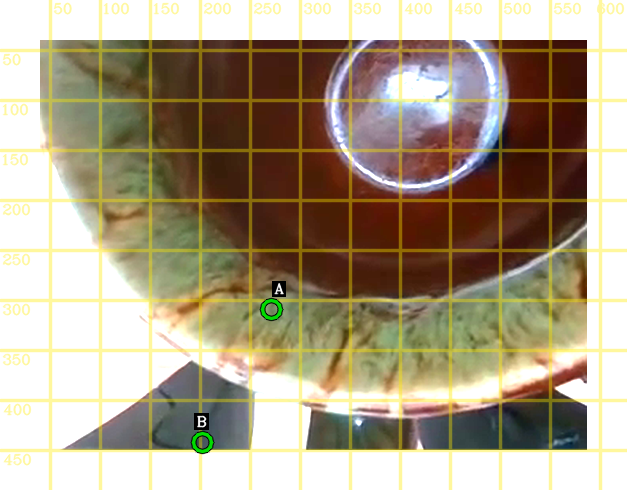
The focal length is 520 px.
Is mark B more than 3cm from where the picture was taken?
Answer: Yes.
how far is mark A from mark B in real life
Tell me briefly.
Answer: Close to 1.8cm.
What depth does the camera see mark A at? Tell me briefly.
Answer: Somewhere near 6.6cm.
